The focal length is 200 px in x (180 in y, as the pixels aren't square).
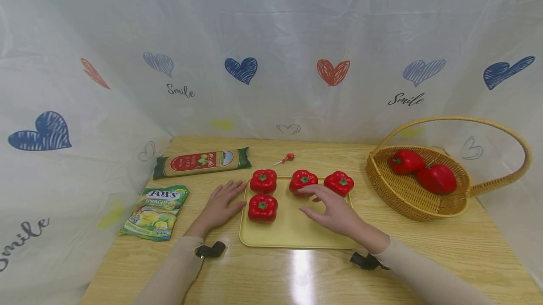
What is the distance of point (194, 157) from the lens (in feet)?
2.12

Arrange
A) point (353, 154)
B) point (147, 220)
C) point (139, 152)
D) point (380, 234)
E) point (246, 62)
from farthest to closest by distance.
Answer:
1. point (353, 154)
2. point (139, 152)
3. point (147, 220)
4. point (246, 62)
5. point (380, 234)

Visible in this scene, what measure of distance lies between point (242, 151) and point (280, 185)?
18.5 centimetres

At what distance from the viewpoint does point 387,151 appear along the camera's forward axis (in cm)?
61.8

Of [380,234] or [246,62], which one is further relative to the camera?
[246,62]

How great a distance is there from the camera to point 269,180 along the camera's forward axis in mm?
523

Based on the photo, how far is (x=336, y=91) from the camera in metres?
0.50

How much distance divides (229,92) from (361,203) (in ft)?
1.68

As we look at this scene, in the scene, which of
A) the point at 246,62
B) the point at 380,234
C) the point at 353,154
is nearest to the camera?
the point at 380,234

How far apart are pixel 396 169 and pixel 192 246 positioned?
0.61 m

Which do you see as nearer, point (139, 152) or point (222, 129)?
point (139, 152)

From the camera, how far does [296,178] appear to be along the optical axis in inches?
20.93

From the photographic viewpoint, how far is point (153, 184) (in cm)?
60.4

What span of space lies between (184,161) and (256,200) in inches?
11.85

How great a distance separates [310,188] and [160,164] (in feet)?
1.59

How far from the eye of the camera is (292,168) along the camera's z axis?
0.66m

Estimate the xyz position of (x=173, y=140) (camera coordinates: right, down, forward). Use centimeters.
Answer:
(-36.8, -5.0, 72.8)

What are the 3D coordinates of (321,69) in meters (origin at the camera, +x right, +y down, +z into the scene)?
(0.109, -0.211, 0.451)

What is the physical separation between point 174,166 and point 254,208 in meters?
0.32

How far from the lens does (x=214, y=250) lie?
461 mm

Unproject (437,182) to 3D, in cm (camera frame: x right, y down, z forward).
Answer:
(46.9, 9.3, 56.3)

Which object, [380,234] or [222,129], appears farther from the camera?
[222,129]

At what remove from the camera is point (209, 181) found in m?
0.62
